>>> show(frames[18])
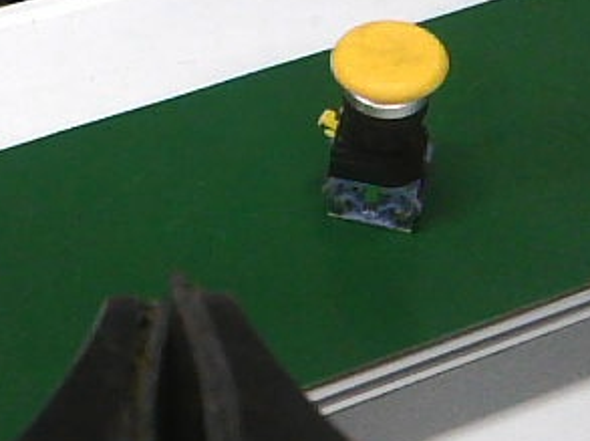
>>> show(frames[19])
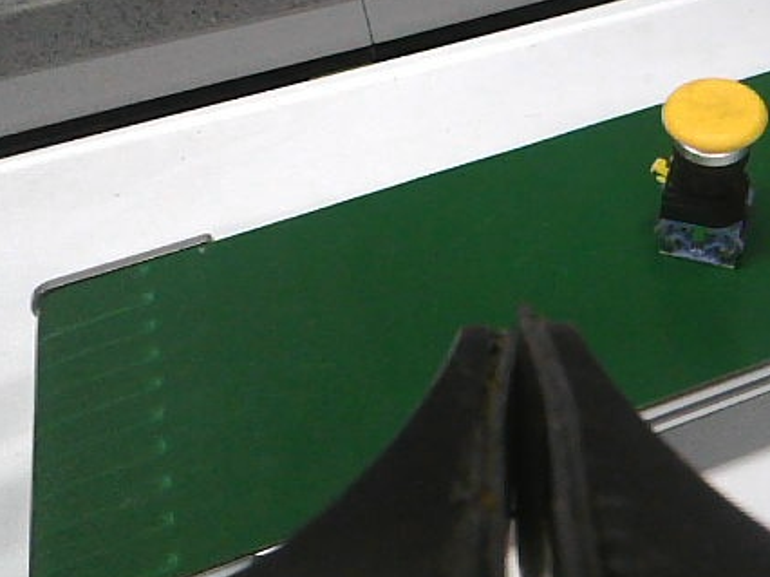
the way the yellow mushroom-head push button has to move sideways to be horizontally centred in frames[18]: left.
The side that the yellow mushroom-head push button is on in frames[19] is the right.
